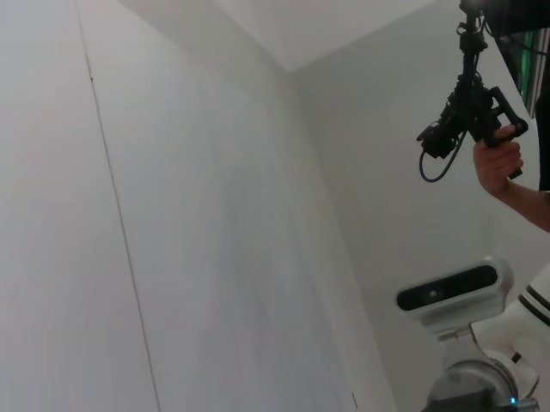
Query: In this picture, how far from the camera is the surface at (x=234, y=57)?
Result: The range from the camera to the surface at (x=234, y=57) is 1.46 m.
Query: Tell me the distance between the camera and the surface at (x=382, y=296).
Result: The surface at (x=382, y=296) appears at a camera distance of 1.71 m.
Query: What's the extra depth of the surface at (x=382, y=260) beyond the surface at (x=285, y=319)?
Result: The distance from the camera to the surface at (x=382, y=260) exceeds that to the surface at (x=285, y=319) by 0.60 m.
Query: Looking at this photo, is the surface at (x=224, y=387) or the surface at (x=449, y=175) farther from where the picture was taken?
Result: Given the surface at (x=224, y=387) and the surface at (x=449, y=175), the farther one from the lens is the surface at (x=449, y=175).
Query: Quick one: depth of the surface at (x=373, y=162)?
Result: The surface at (x=373, y=162) has a depth from the camera of 1.80 m.
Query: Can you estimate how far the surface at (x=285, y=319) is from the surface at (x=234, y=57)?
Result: The estimated distance from the surface at (x=285, y=319) to the surface at (x=234, y=57) is 0.75 m.
